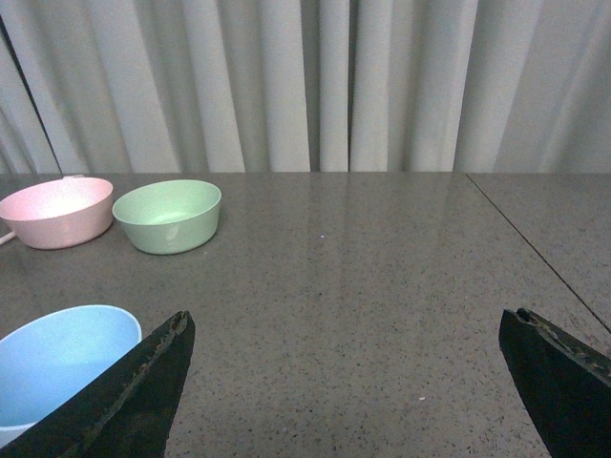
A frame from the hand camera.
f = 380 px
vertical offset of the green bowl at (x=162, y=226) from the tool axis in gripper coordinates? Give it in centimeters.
The TCP, moving up or down in the gripper frame to center on the green bowl at (x=162, y=226), needs to go 11 cm down.
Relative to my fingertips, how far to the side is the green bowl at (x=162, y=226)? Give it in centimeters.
15 cm to the left, more or less.
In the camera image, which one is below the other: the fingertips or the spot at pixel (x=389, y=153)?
In the camera image, the fingertips are below the spot at pixel (x=389, y=153).
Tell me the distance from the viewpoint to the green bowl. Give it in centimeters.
38 cm from the camera.
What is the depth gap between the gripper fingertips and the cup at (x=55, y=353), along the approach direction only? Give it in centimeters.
Approximately 8 cm.
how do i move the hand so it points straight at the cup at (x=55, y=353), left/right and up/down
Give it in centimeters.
Approximately 15 cm to the left and 10 cm down.
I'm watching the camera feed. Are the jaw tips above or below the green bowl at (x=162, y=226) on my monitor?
In the picture, the jaw tips are below the green bowl at (x=162, y=226).
